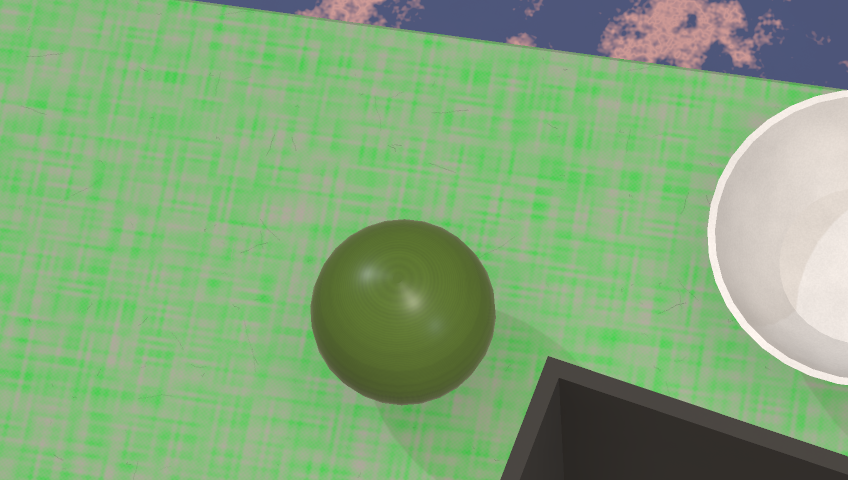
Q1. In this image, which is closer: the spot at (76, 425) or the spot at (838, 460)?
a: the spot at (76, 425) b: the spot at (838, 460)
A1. b

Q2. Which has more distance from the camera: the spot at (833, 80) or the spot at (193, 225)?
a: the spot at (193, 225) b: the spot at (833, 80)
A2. b

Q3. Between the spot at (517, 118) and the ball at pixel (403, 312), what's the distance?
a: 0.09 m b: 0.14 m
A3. b

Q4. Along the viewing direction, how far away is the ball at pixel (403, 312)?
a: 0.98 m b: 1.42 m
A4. b

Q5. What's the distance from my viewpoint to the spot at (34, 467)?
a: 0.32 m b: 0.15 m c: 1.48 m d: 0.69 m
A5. c

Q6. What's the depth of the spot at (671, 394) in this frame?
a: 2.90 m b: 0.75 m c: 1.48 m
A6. c

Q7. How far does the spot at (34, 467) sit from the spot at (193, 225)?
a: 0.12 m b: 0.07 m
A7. a

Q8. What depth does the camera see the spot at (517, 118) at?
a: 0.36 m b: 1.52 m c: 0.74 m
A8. b

